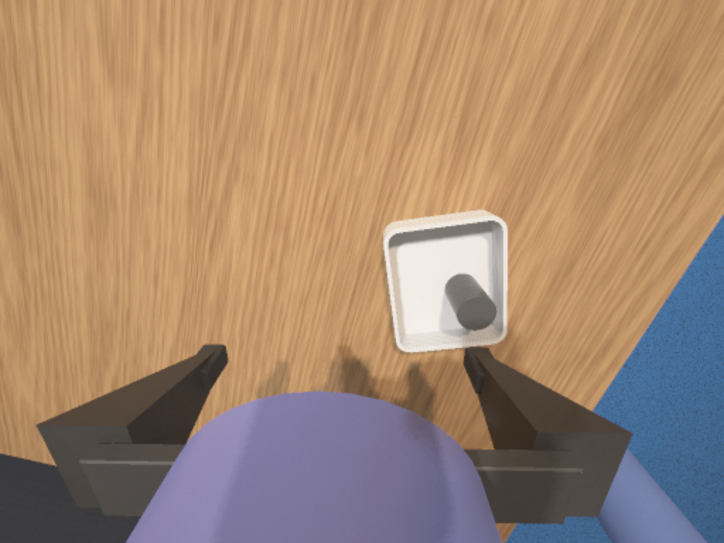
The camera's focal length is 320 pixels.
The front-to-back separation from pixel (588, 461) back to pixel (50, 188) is 17.0 centimetres.
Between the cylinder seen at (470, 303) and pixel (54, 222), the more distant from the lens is pixel (54, 222).
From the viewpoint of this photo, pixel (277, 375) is 31.2 centimetres away.
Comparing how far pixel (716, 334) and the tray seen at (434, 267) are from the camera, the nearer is the tray seen at (434, 267).
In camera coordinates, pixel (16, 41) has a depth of 22.4 centimetres.
